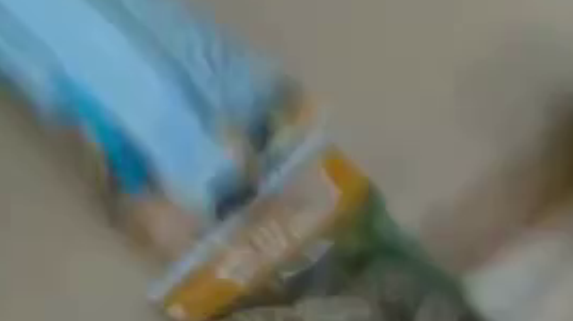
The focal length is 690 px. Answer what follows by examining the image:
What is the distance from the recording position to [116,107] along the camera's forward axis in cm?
13.3

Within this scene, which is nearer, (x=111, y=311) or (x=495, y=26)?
(x=111, y=311)

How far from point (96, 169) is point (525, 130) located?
0.090 metres

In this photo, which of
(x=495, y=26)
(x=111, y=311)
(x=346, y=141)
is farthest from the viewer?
(x=495, y=26)

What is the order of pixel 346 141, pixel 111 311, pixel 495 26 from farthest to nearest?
1. pixel 495 26
2. pixel 346 141
3. pixel 111 311

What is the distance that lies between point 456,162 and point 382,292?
0.043m

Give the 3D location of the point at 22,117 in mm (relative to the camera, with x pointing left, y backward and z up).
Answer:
(49, -145, 7)

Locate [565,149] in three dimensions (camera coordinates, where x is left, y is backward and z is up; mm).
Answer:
(-64, -150, 3)

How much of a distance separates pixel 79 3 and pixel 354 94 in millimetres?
55

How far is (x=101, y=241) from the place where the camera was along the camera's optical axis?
13.3 centimetres

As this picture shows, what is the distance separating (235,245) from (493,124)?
0.064 meters

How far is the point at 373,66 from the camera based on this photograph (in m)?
0.159

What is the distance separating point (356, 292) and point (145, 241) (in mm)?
40

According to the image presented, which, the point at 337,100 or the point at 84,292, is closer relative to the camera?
the point at 84,292

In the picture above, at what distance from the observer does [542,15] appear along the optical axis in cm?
17.1

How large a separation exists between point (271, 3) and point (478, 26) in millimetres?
49

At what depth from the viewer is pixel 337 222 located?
0.129 meters

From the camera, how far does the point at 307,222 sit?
5.21 inches

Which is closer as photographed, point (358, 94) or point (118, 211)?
point (118, 211)

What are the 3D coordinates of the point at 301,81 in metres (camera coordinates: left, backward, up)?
(-0.004, -0.155, 0.017)

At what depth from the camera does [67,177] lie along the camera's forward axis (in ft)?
0.457

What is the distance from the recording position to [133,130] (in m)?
0.132

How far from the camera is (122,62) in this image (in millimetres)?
136
